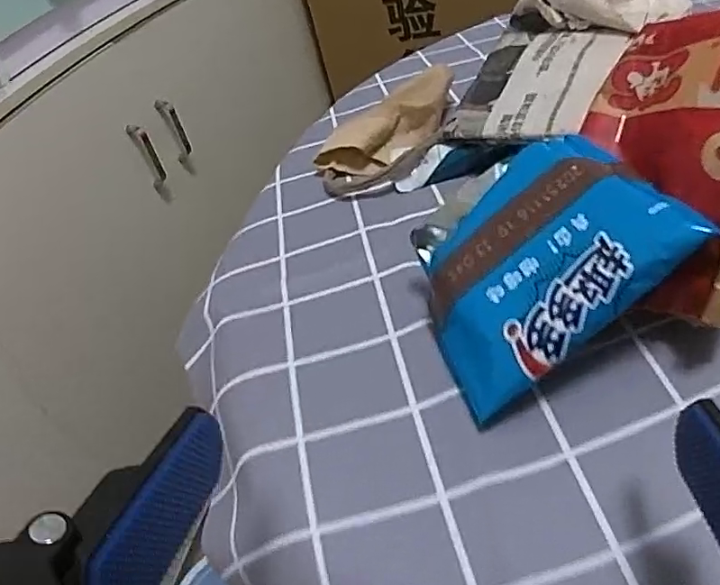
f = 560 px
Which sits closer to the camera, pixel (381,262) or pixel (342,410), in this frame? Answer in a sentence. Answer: Pixel (342,410) sits closer.
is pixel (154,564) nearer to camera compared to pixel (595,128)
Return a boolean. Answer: true
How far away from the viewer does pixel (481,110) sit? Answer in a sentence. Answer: It's about 0.251 m away.
